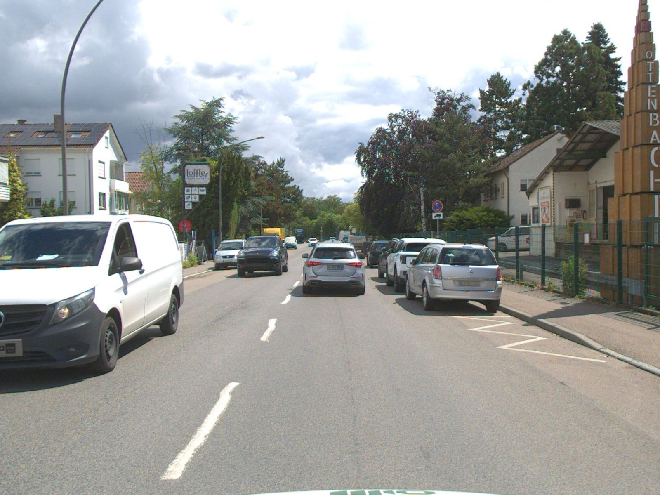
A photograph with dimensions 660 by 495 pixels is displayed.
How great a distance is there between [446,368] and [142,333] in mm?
4263

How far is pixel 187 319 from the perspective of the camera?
470 inches

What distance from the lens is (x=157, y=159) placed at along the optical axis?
207ft

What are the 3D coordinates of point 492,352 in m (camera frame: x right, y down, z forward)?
(2.30, 1.42, 9.36)

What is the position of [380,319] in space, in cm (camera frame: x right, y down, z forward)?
(100, 137, 1331)

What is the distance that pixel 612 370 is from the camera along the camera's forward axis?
8.16 metres

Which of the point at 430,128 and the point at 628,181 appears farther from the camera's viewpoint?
the point at 430,128

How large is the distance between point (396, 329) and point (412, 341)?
144 centimetres

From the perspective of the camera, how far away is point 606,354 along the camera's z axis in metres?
9.39

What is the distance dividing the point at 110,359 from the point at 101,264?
1133mm

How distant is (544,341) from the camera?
1047 centimetres

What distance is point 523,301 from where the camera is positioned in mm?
15694

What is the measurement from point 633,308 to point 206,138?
5182 cm

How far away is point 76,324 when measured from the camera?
304 inches

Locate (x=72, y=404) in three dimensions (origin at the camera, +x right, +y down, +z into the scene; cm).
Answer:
(-247, 143, 646)

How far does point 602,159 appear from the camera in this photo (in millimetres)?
37041

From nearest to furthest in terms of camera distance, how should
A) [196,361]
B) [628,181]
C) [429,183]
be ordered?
[196,361]
[628,181]
[429,183]

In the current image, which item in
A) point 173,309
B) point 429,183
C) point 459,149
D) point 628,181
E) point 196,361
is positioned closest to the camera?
point 196,361

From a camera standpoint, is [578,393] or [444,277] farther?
[444,277]

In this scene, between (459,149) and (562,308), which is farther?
(459,149)

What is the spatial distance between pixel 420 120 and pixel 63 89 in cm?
4931

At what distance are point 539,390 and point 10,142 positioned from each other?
5731 centimetres

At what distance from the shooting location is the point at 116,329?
8037 millimetres
